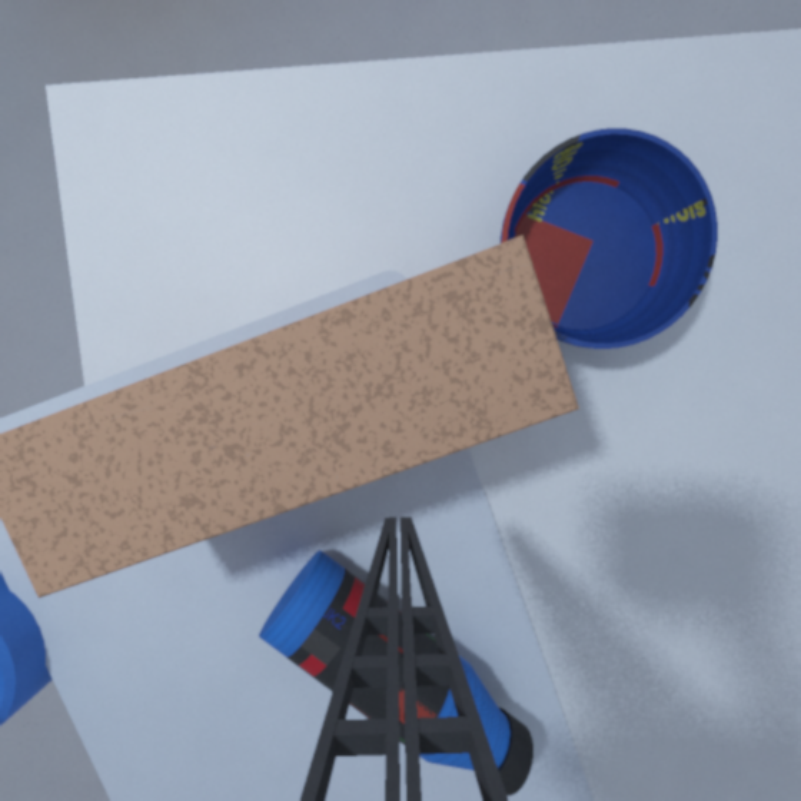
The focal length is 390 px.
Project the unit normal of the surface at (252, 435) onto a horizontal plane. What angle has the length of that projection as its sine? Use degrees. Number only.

0

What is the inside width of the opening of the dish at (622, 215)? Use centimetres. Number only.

8

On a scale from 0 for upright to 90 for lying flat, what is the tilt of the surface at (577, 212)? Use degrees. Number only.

90

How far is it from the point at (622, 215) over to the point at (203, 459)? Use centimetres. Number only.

21

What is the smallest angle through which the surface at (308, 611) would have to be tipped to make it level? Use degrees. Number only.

28

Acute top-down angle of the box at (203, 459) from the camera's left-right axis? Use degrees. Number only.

20

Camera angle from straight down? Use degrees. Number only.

6

